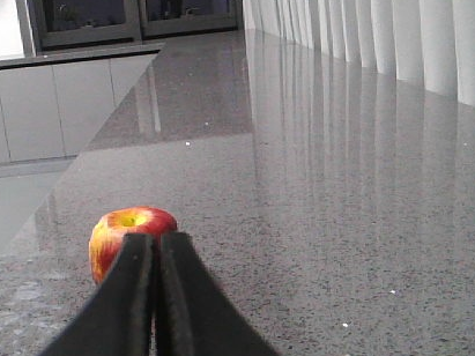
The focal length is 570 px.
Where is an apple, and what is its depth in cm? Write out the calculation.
Location: (149, 220)
Edge pixels: (88, 258), (159, 209)
Size in pixels = sqrt((159 - 88)**2 + (258 - 209)**2) = 86 px
Actual size ~ 6.5 cm
Distance = focal length * actual size / size in pixels = 570 * 6.5 / 86 = 43.1 cm
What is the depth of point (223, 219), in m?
0.582
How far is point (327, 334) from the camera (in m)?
0.367
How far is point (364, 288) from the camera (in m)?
0.418
